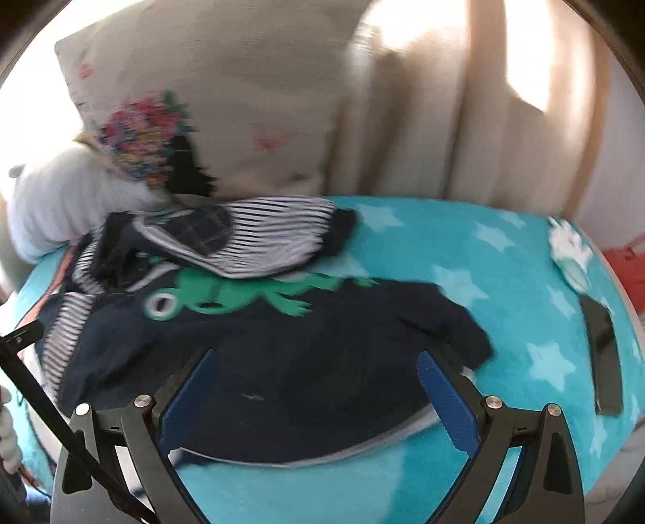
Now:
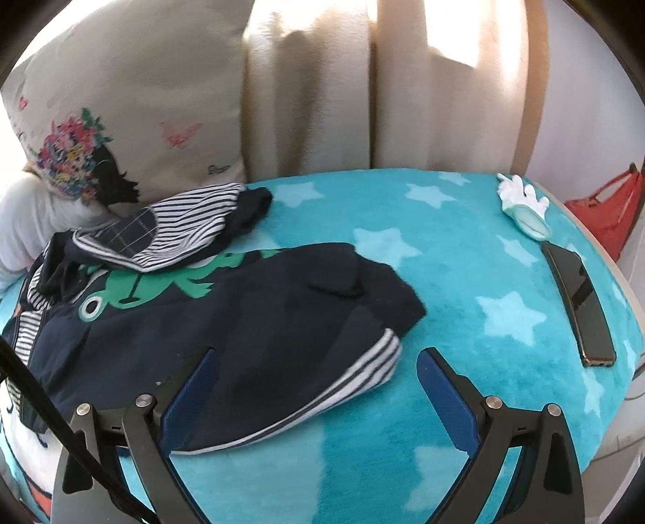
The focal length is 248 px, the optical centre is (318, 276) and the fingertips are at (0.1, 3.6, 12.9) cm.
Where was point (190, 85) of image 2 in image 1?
[292, 91]
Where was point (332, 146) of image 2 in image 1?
[410, 173]
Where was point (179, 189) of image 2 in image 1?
[258, 191]
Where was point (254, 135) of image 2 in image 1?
[340, 150]
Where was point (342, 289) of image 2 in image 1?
[430, 327]
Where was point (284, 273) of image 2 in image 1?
[381, 305]
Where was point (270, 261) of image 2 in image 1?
[368, 292]
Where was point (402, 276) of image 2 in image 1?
[475, 319]
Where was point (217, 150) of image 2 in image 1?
[304, 160]
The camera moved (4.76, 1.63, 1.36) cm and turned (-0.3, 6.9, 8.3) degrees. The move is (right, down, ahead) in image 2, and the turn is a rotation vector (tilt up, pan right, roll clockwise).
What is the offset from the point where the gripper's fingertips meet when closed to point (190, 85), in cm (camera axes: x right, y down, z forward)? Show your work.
Match in image 1: (292, 91)
Lens distortion: too large to triangulate
Depth by eye ≈ 14.6 cm
Right of the camera ≈ -11.2 cm
Down from the camera ≈ -16.7 cm
From the fingertips = (right, down, depth) − fingertips = (-11.2, -16.7, 14.6) − (0.1, 3.6, 12.9) = (-11.3, -20.3, 1.7) cm
If I closed now, would that point be between the fingertips? no
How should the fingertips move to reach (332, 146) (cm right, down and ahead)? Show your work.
Match in image 1: (410, 173)
Lens distortion: too large to triangulate
Depth by eye ≈ 28.2 cm
Right of the camera ≈ 1.8 cm
Down from the camera ≈ -16.3 cm
From the fingertips = (right, down, depth) − fingertips = (1.8, -16.3, 28.2) − (0.1, 3.6, 12.9) = (1.7, -19.9, 15.3) cm
If I closed now, would that point be between the fingertips? no
